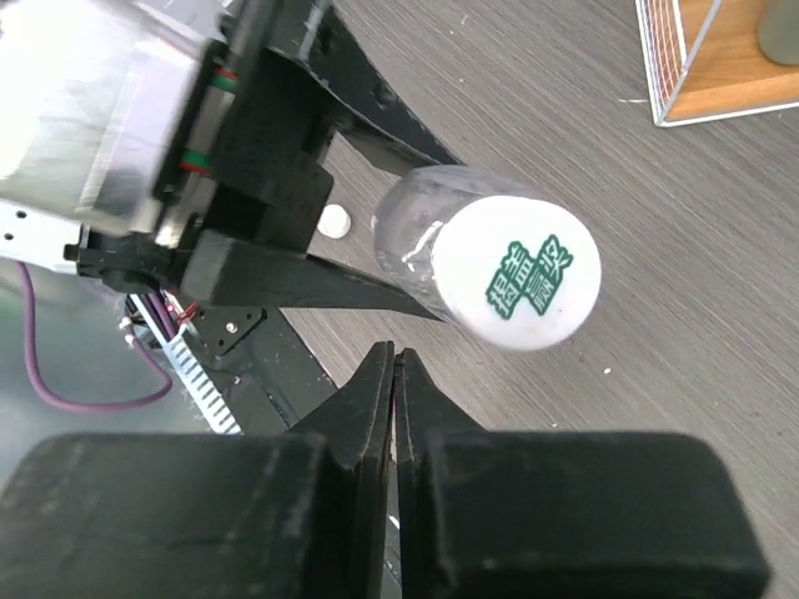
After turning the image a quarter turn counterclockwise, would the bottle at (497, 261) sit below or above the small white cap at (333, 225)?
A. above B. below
A
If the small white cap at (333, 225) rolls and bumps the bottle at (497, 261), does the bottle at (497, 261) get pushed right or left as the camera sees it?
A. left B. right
B
